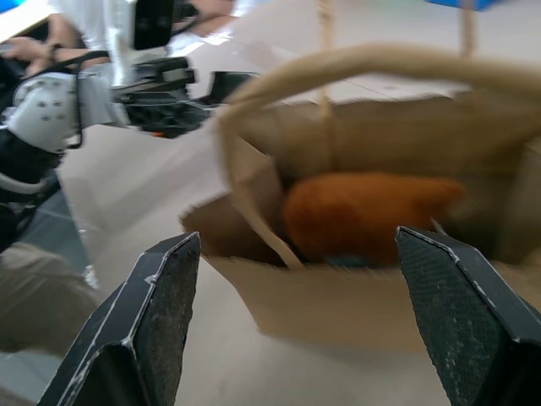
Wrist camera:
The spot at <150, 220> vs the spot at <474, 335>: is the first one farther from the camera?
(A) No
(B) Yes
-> (B) Yes
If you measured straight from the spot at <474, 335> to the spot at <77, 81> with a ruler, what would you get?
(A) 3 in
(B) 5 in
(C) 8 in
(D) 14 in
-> (D) 14 in
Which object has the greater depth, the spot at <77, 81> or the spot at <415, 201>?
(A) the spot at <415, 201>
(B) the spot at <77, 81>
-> (B) the spot at <77, 81>
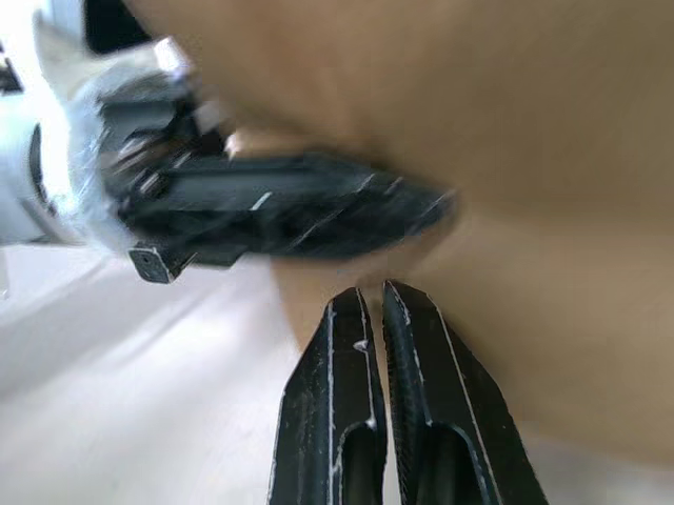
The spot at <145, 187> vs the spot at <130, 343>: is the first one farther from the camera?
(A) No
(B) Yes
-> (A) No
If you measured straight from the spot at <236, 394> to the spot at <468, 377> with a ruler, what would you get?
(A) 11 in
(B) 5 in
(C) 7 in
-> (B) 5 in
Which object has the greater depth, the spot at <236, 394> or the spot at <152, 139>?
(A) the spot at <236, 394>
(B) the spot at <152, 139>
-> (A) the spot at <236, 394>
